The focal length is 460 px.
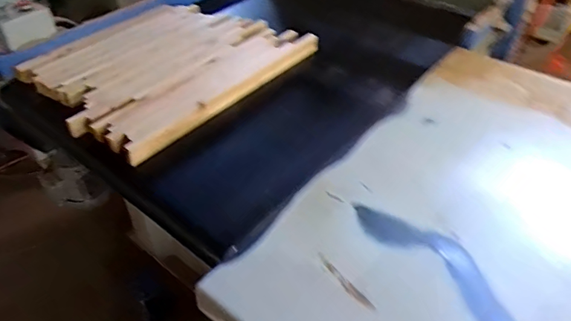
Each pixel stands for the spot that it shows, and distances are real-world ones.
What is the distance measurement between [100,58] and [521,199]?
952mm

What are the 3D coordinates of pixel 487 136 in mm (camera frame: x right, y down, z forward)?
(394, -48, 915)

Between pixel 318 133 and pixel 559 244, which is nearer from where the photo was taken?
pixel 559 244

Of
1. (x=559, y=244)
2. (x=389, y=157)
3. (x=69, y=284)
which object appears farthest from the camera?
(x=69, y=284)

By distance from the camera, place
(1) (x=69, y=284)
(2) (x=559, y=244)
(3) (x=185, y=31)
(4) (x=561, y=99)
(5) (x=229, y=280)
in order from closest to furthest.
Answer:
(5) (x=229, y=280) → (2) (x=559, y=244) → (4) (x=561, y=99) → (3) (x=185, y=31) → (1) (x=69, y=284)

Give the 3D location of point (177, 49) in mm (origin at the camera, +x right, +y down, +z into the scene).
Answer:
(-277, -283, 1153)

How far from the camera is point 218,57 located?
3.713 ft

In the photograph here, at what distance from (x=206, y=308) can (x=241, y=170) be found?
0.29 m

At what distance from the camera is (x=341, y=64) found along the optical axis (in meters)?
1.15

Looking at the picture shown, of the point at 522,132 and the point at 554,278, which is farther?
the point at 522,132

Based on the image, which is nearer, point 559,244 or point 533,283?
point 533,283

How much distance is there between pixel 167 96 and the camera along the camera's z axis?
984 mm

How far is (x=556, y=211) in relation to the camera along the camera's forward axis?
0.81 meters

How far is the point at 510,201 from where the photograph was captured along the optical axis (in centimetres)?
81.7

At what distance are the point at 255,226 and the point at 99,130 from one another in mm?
401

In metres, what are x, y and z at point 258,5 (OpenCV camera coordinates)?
(-0.088, -0.495, 1.445)

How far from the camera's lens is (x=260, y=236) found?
0.75 m

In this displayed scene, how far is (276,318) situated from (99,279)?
144.6cm

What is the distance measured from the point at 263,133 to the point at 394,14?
4.059 ft

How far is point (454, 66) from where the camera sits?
1064 mm

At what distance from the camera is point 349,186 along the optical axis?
2.705ft

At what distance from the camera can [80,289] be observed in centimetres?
184.9

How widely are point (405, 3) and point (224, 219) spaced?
1499mm
